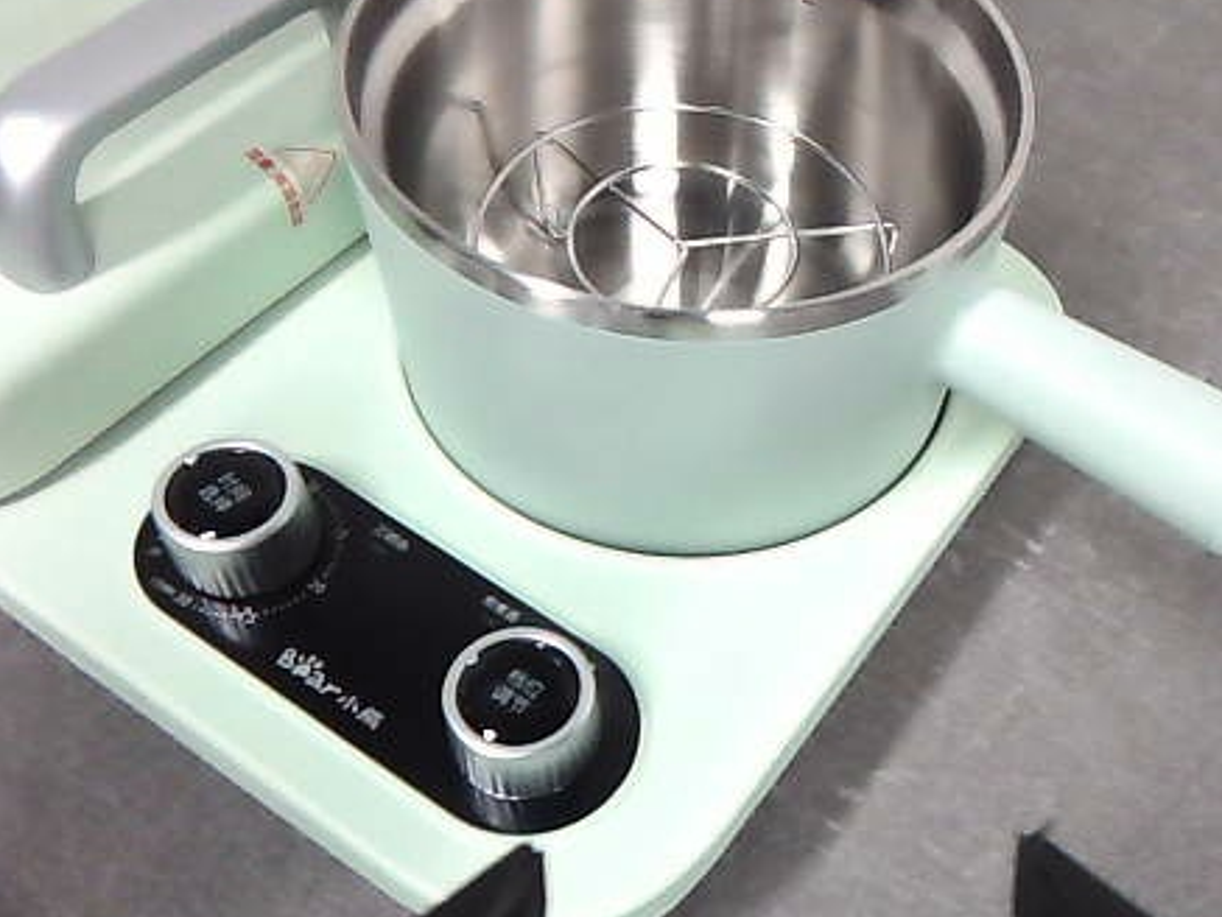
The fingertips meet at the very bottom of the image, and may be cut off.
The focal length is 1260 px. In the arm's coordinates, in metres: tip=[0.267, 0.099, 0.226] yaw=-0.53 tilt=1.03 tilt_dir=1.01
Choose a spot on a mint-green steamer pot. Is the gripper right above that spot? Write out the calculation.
Mint-green steamer pot: pixel (689, 166)
Where the gripper would land: below the picture
Gap right in the picture ≈ -0.021 m
Gap up in the picture ≈ 0.249 m
Picture right, in the arm's axes = (cos(yaw), sin(yaw)) = (cos(-0.53), sin(-0.53)) = (0.863, -0.506)
Picture up, in the arm's axes = (-sin(yaw), cos(yaw)) = (0.506, 0.863)
Move = gap right × picture right + gap up × picture up = -0.021 × (0.863, -0.506) + 0.249 × (0.506, 0.863) = (0.108, 0.226) m
Target = tip + move = (0.267, 0.099) + (0.108, 0.226) = (0.375, 0.325) m
Length of the move = √(0.108² + 0.226²) = 0.250 m
Lined up (within 0.02 m)? 0.250 ≥ 0.02, so no
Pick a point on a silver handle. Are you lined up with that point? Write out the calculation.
Silver handle: pixel (37, 135)
Where the gripper would land: below the picture
Gap right in the picture ≈ -0.162 m
Gap up in the picture ≈ 0.197 m
Picture right, in the arm's axes = (cos(yaw), sin(yaw)) = (cos(-0.53), sin(-0.53)) = (0.863, -0.506)
Picture up, in the arm's axes = (-sin(yaw), cos(yaw)) = (0.506, 0.863)
Move = gap right × picture right + gap up × picture up = -0.162 × (0.863, -0.506) + 0.197 × (0.506, 0.863) = (-0.040, 0.252) m
Target = tip + move = (0.267, 0.099) + (-0.040, 0.252) = (0.227, 0.351) m
Length of the move = √((-0.040)² + 0.252²) = 0.255 m
Lined up (within 0.02 m)? 0.255 ≥ 0.02, so no
